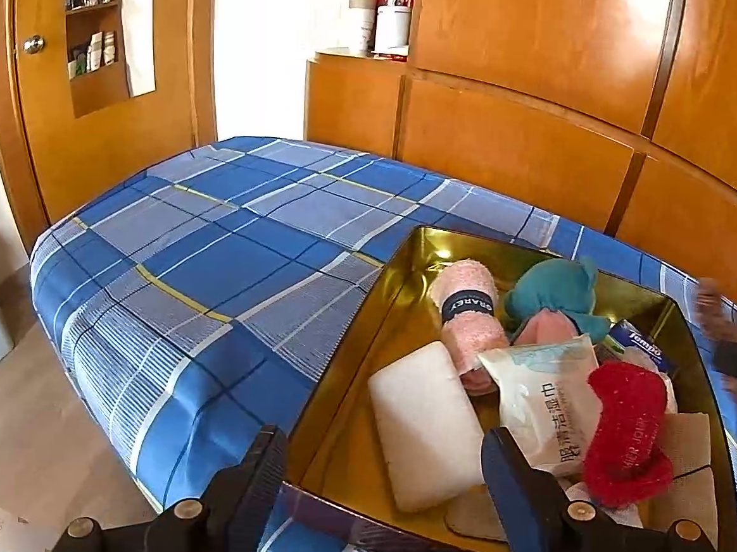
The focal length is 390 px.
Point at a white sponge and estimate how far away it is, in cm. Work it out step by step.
Location: (426, 423)
Opposite edges: (381, 444), (472, 408)
Apparent size = √((472 − 381)² + (444 − 408)²) = 98 px
Actual size ≈ 5.6 cm
Distance = focal length × actual size / apparent size = 390 × 5.6 / 98 = 22.3 cm
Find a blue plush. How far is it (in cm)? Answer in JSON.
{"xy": [556, 283], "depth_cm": 27.1}
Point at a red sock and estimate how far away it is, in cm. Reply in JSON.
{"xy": [627, 468], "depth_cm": 16.0}
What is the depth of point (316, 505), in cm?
15.9
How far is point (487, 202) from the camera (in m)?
0.513
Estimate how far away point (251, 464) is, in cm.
9.1
